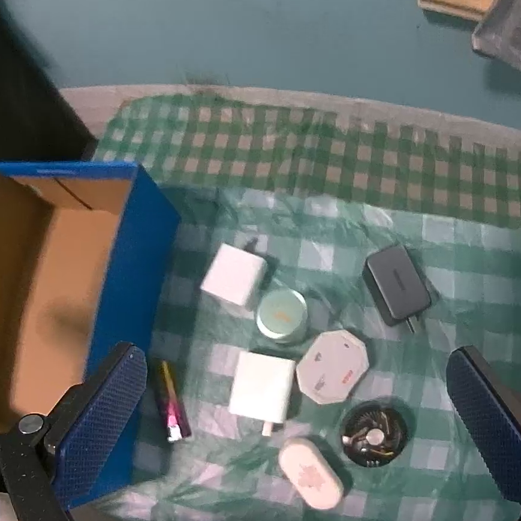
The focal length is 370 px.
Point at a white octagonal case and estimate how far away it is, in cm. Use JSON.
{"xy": [332, 366], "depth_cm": 31.6}
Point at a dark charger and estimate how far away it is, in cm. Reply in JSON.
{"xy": [397, 283], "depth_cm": 32.1}
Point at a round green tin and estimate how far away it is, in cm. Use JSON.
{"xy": [283, 316], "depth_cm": 29.4}
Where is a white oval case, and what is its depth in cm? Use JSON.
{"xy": [313, 475], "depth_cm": 27.6}
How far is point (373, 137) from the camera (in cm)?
80.2
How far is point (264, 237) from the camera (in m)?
0.387
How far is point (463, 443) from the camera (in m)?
0.294
